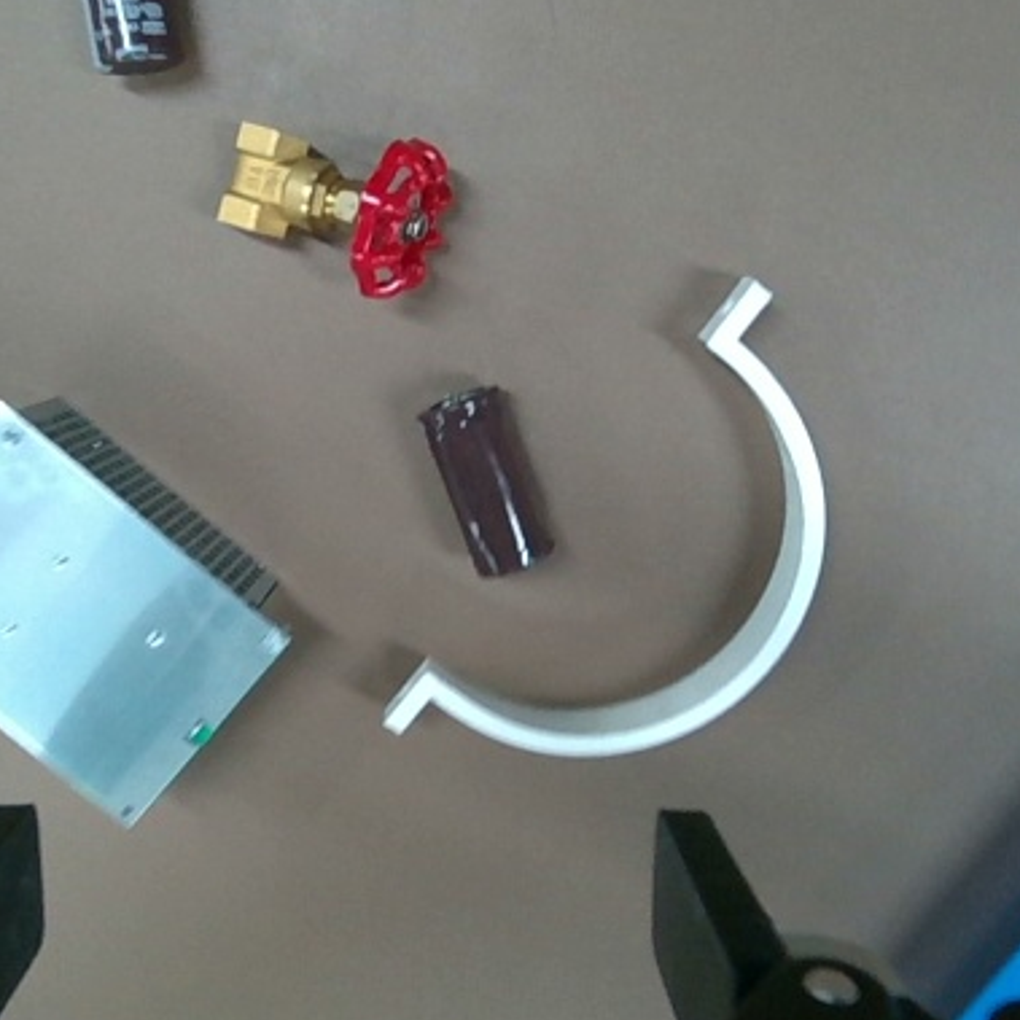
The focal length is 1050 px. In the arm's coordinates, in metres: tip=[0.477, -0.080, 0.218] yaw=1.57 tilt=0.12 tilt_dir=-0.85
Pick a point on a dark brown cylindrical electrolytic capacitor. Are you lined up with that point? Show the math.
Dark brown cylindrical electrolytic capacitor: at (472, 431)
Where the gripper would land: (440, 537)
Gap right in the image ≈ 0.013 m
Gap up in the image ≈ 0.042 m
Image right, in the arm's axes = (cos(yaw), sin(yaw)) = (cos(1.57), sin(1.57)) = (0.001, 1.000)
Image up, in the arm's axes = (-sin(yaw), cos(yaw)) = (-1.000, 0.001)
Move = gap right * image right + gap up * image up = 0.013 * (0.001, 1.000) + 0.042 * (-1.000, 0.001) = (-0.042, 0.013) m
New position = tip + move = (0.477, -0.080) + (-0.042, 0.013) = (0.435, -0.067) m
Length of the move = sqrt((-0.042)^2 + 0.013^2) = 0.044 m
Lined up (within 0.02 m)? 0.044 >= 0.02, so no
